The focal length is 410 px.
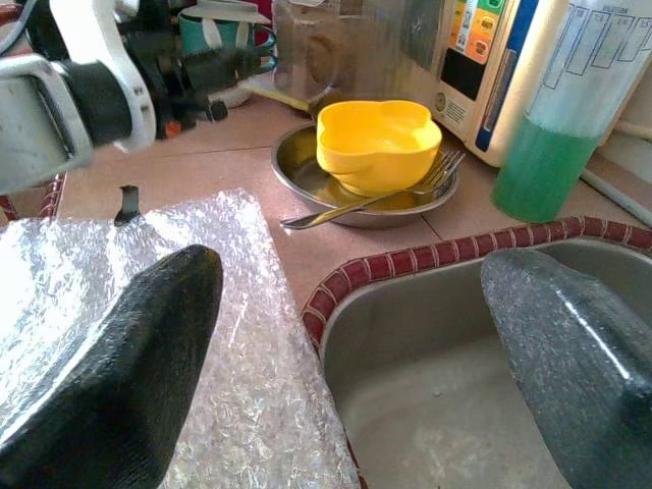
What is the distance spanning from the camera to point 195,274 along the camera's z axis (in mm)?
85

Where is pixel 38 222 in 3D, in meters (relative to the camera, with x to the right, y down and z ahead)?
(-0.206, -0.011, 0.288)

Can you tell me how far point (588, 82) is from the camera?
0.28 m

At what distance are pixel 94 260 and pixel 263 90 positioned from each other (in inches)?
12.68

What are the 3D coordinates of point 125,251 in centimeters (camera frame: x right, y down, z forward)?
(-13.5, 0.9, 27.3)

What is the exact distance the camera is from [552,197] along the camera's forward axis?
340 millimetres

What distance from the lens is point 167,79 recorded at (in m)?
0.25

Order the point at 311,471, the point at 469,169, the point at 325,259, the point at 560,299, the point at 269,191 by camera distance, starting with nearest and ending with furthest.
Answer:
the point at 560,299 → the point at 311,471 → the point at 325,259 → the point at 269,191 → the point at 469,169

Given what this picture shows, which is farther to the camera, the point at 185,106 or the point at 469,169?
the point at 469,169

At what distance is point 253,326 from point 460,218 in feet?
0.71

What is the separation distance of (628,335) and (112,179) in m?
0.40

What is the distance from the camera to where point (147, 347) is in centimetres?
6.2

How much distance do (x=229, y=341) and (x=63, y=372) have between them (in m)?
0.17

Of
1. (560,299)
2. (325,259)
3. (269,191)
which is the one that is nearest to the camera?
(560,299)

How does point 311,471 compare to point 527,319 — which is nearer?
point 527,319

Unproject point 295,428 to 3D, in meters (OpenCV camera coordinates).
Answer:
(-0.014, 0.086, 0.182)

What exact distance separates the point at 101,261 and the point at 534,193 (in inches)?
13.23

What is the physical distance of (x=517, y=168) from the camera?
1.124 ft

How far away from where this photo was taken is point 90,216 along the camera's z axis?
0.33 meters

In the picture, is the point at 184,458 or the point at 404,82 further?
the point at 404,82

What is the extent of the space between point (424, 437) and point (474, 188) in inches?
9.22

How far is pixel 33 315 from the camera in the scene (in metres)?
0.23

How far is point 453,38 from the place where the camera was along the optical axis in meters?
0.40
